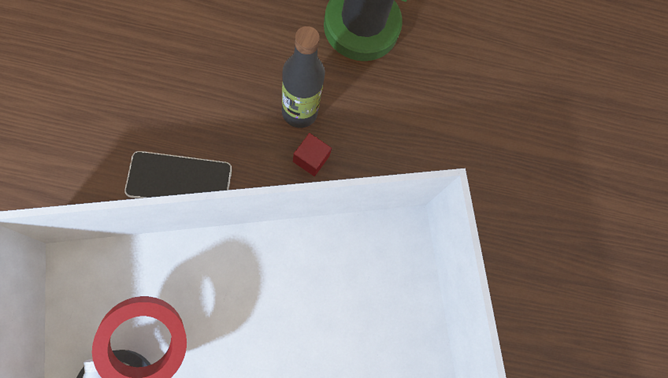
Prompt: Work out how far the bottle @ (302, 80) is from the camera's viewpoint. [cm] Answer in JSON.
Response: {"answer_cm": 73.1}

Prompt: Along the viewing direction, how far away is the surface at (250, 118) (cm)? Answer in JSON.
Response: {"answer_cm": 87.5}

Prompt: What's the camera depth reading for the phone @ (174, 176) (cm)? Answer in JSON.
Response: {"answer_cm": 82.9}

